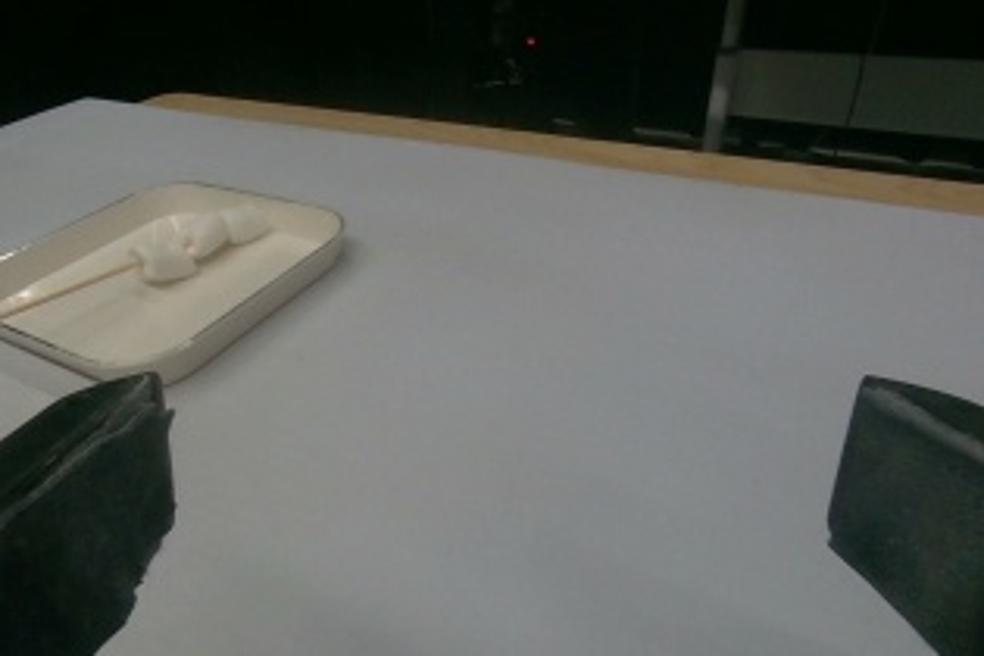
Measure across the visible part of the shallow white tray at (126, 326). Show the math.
True size ~ 15.5 cm
Edge pixels: (26, 347), (317, 210)
Apparent size = sqrt((317 - 26)**2 + (347 - 210)**2) = 322 px
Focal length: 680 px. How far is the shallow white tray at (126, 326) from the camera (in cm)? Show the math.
Depth = focal length * true size / apparent size = 680 * 15.5 / 322 = 32.7 cm
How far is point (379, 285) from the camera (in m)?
0.328
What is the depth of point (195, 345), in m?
0.272
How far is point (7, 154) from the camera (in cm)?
53.9
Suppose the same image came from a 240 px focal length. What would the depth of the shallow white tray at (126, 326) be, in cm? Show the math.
Depth = focal length * true size / apparent size = 240 * 15.5 / 322 = 11.6 cm
